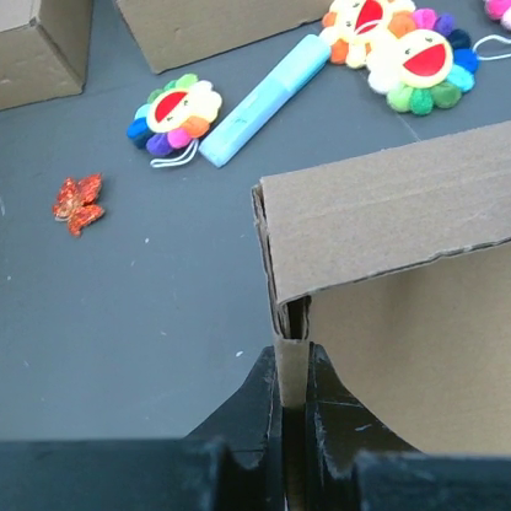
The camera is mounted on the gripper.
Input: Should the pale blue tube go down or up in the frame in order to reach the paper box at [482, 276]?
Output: down
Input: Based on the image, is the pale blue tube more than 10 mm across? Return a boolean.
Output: true
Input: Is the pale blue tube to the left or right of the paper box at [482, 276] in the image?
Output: left
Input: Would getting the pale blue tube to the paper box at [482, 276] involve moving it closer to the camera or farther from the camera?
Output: closer
